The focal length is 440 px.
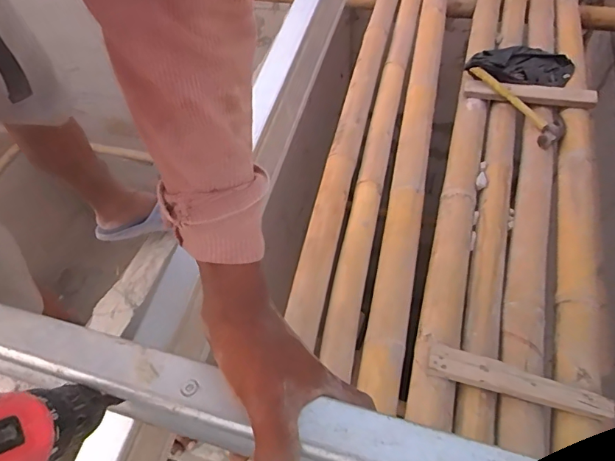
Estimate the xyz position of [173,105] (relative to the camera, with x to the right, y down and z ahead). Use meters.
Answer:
(-0.076, -0.071, 0.250)

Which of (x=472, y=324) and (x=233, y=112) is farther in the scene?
(x=472, y=324)

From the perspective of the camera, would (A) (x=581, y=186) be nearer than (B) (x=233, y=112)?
No

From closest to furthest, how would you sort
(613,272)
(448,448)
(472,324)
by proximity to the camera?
(448,448) → (472,324) → (613,272)

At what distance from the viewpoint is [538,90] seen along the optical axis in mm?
1084

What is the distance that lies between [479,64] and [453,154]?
27.8 centimetres

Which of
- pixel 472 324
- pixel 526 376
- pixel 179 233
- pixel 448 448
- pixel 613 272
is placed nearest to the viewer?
pixel 448 448

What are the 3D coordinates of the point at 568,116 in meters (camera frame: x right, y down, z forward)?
(0.622, -0.272, 1.048)

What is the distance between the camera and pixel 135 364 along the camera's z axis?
298 millimetres

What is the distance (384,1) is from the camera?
144.2 cm

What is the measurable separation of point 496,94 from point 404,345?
2.255 ft

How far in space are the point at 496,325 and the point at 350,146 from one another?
507 mm

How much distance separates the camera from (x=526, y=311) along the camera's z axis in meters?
0.804

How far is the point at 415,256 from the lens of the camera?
35.38 inches

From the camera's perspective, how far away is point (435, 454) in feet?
0.830

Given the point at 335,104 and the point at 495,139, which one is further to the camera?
the point at 335,104

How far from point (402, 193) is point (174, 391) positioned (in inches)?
30.41

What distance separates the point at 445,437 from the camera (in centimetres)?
25.9

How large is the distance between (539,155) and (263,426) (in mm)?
985

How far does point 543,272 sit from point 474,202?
0.196m

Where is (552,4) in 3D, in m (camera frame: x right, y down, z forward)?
(0.737, -0.683, 1.324)

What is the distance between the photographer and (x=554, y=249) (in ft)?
2.846

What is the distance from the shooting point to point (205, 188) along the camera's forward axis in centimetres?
26.7
